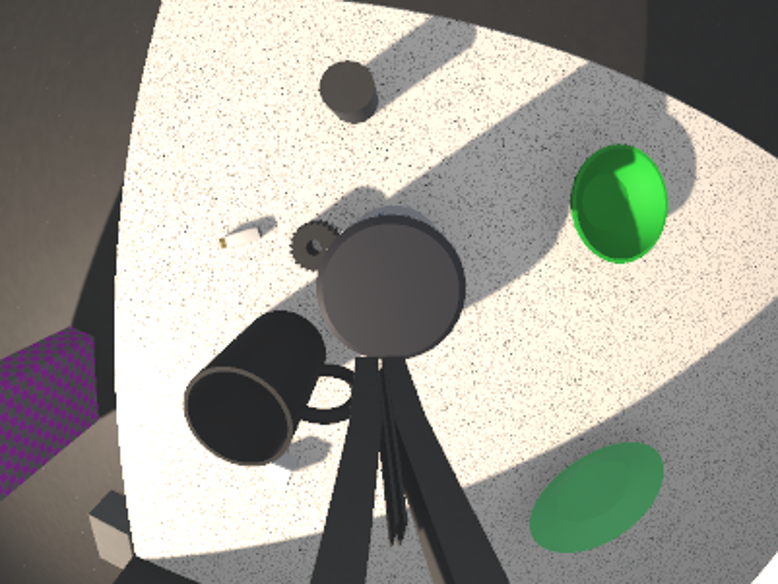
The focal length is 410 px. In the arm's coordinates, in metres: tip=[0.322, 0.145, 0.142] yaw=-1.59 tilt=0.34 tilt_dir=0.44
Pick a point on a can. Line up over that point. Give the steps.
Can: at (390, 284)
Spot straight below the gripper: (389, 280)
Offset right in the picture ~ 0.000 m
Offset up in the picture ~ -0.001 m
Picture right, in the arm's axes = (cos(yaw), sin(yaw)) = (cos(-1.59), sin(-1.59)) = (-0.019, -1.000)
Picture up, in the arm's axes = (-sin(yaw), cos(yaw)) = (1.000, -0.019)
Move = offset right * picture right + offset up * picture up = 0.000 * (-0.019, -1.000) + (-0.001) * (1.000, -0.019) = (-0.001, 0.000) m
New position = tip + move = (0.322, 0.145) + (-0.001, 0.000) = (0.321, 0.145) m
Length of the move = sqrt((-0.001)**2 + 0.000**2) = 0.001 m
Lined up already (within 0.02 m)? 0.001 < 0.02, so yes
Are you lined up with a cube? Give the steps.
Cube: at (282, 468)
Spot straight below the gripper: (389, 280)
Offset right in the picture ~ -0.090 m
Offset up in the picture ~ -0.192 m
Picture right, in the arm's axes = (cos(yaw), sin(yaw)) = (cos(-1.59), sin(-1.59)) = (-0.019, -1.000)
Picture up, in the arm's axes = (-sin(yaw), cos(yaw)) = (1.000, -0.019)
Move = offset right * picture right + offset up * picture up = -0.090 * (-0.019, -1.000) + (-0.192) * (1.000, -0.019) = (-0.190, 0.094) m
New position = tip + move = (0.322, 0.145) + (-0.190, 0.094) = (0.132, 0.239) m
Length of the move = sqrt((-0.190)**2 + 0.094**2) = 0.212 m
Lined up (within 0.02 m)? 0.212 >= 0.02, so no
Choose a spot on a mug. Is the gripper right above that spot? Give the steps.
Mug: at (249, 408)
Spot straight below the gripper: (389, 280)
Offset right in the picture ~ -0.102 m
Offset up in the picture ~ -0.114 m
Picture right, in the arm's axes = (cos(yaw), sin(yaw)) = (cos(-1.59), sin(-1.59)) = (-0.019, -1.000)
Picture up, in the arm's axes = (-sin(yaw), cos(yaw)) = (1.000, -0.019)
Move = offset right * picture right + offset up * picture up = -0.102 * (-0.019, -1.000) + (-0.114) * (1.000, -0.019) = (-0.112, 0.104) m
New position = tip + move = (0.322, 0.145) + (-0.112, 0.104) = (0.210, 0.249) m
Length of the move = sqrt((-0.112)**2 + 0.104**2) = 0.153 m
Lined up (within 0.02 m)? 0.153 >= 0.02, so no
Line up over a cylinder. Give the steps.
Cylinder: at (350, 92)
Spot straight below the gripper: (389, 280)
Offset right in the picture ~ -0.026 m
Offset up in the picture ~ 0.105 m
Picture right, in the arm's axes = (cos(yaw), sin(yaw)) = (cos(-1.59), sin(-1.59)) = (-0.019, -1.000)
Picture up, in the arm's axes = (-sin(yaw), cos(yaw)) = (1.000, -0.019)
Move = offset right * picture right + offset up * picture up = -0.026 * (-0.019, -1.000) + 0.105 * (1.000, -0.019) = (0.105, 0.024) m
New position = tip + move = (0.322, 0.145) + (0.105, 0.024) = (0.427, 0.169) m
Length of the move = sqrt(0.105**2 + 0.024**2) = 0.108 m
Lined up already (within 0.02 m)? 0.108 >= 0.02, so no
